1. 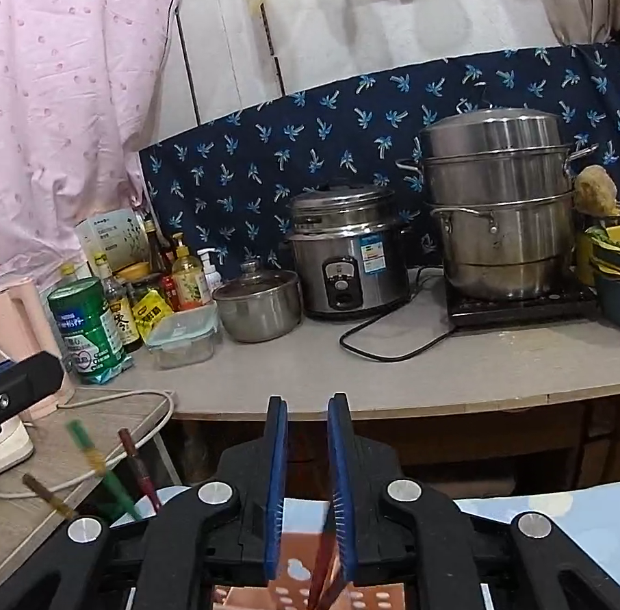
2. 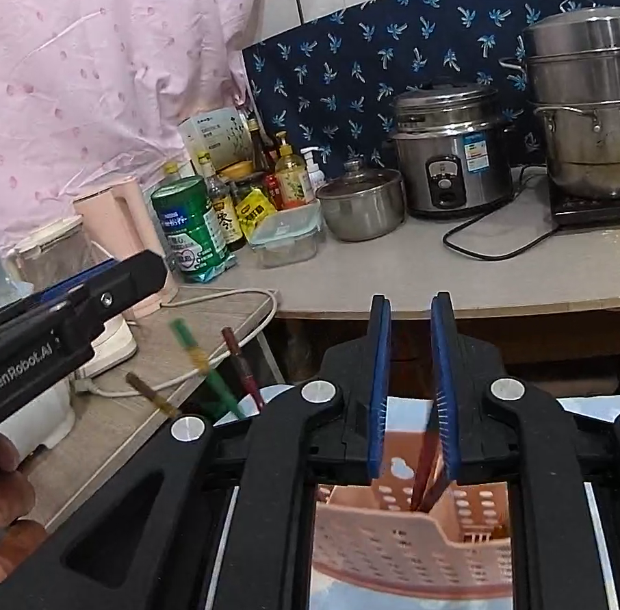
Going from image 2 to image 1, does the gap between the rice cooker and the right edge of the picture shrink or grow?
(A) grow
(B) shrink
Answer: A
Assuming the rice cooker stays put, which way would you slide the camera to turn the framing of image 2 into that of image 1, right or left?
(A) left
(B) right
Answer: B
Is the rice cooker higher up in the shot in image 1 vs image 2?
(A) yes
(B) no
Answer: B
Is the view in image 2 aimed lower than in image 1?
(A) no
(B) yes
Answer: B
